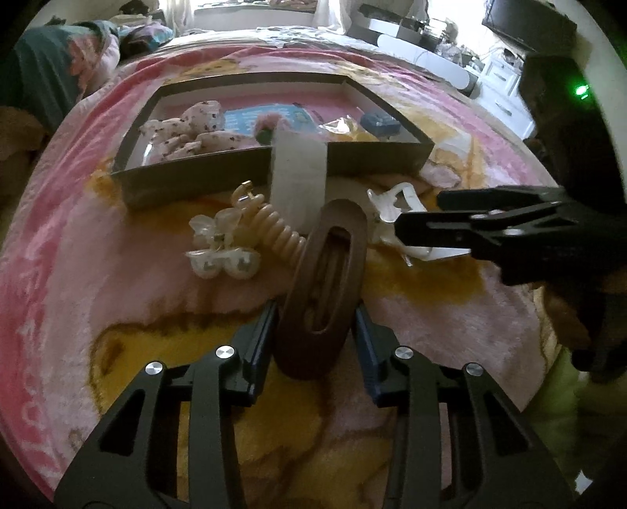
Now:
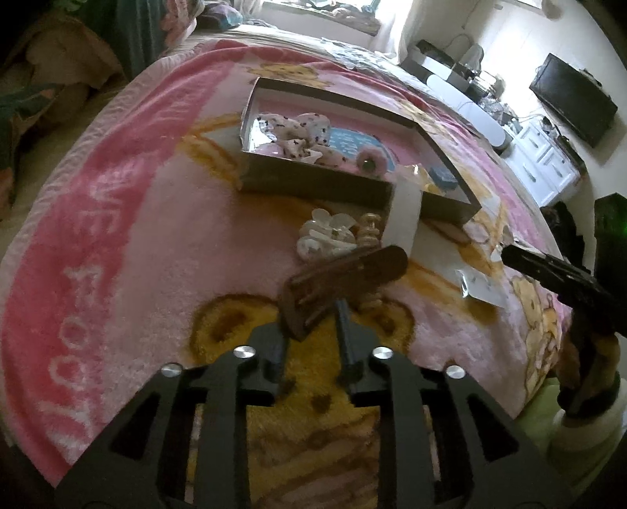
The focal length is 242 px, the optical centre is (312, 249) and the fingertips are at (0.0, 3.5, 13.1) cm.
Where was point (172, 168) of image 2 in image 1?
[79, 209]
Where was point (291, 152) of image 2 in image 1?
[161, 154]
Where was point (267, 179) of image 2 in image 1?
[141, 193]
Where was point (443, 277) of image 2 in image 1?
[384, 241]
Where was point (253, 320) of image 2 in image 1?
[130, 350]
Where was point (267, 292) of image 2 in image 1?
[141, 317]
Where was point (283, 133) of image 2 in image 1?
[167, 136]
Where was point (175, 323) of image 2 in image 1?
[80, 362]
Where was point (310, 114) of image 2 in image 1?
[197, 105]
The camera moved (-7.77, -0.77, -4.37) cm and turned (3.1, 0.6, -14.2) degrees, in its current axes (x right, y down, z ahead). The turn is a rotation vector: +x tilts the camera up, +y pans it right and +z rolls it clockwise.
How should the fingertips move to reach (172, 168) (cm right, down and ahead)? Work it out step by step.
In image 1: (79, 209)
Lens distortion: too large to triangulate
Estimated depth ≈ 19.2 cm
Right of the camera ≈ -13.3 cm
Down from the camera ≈ -7.7 cm
From the fingertips = (right, down, depth) - fingertips = (-13.3, -7.7, 19.2) - (0.0, 3.5, 13.1) = (-13.3, -11.2, 6.1) cm
Between the fingers? no
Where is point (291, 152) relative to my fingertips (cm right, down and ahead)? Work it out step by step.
In image 1: (161, 154)
Lens distortion: too large to triangulate
Estimated depth ≈ 19.9 cm
Right of the camera ≈ -1.8 cm
Down from the camera ≈ -8.5 cm
From the fingertips = (right, down, depth) - fingertips = (-1.8, -8.5, 19.9) - (0.0, 3.5, 13.1) = (-1.8, -12.0, 6.8) cm
Between the fingers? no
